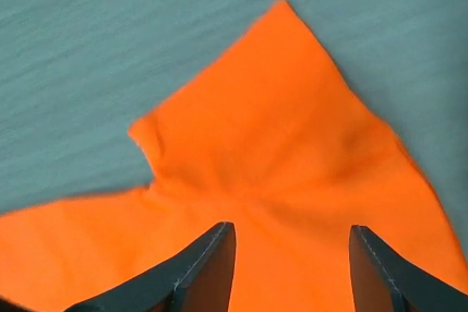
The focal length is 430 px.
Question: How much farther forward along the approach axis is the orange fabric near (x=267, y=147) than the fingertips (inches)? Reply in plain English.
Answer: Measured along the approach axis, the fingertips are short of the orange fabric near (x=267, y=147) by 5 in.

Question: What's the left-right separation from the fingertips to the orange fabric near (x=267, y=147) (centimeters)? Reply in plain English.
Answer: The lateral shift required before the jaws line up with the orange fabric near (x=267, y=147) is 2 cm to the left.

